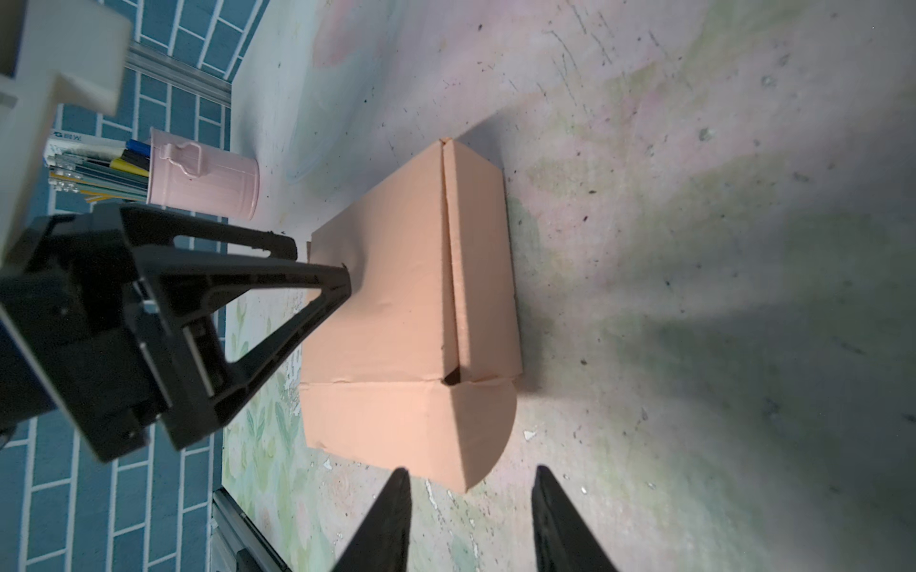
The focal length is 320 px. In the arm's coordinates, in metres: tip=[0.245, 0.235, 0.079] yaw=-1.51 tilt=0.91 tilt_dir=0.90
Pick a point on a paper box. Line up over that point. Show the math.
Paper box: at (411, 362)
Spot straight below the gripper: (504, 461)
Gap right in the picture ~ -0.029 m
Gap up in the picture ~ 0.029 m
Picture right, in the arm's axes = (cos(yaw), sin(yaw)) = (cos(-1.51), sin(-1.51)) = (0.061, -0.998)
Picture up, in the arm's axes = (-sin(yaw), cos(yaw)) = (0.998, 0.061)
Move = gap right * picture right + gap up * picture up = -0.029 * (0.061, -0.998) + 0.029 * (0.998, 0.061) = (0.027, 0.031) m
New position = tip + move = (0.245, 0.235) + (0.027, 0.031) = (0.272, 0.266) m
Distance to move = sqrt(0.027**2 + 0.031**2) = 0.041 m
Lined up before the move (within 0.02 m)? 0.041 >= 0.02, so no
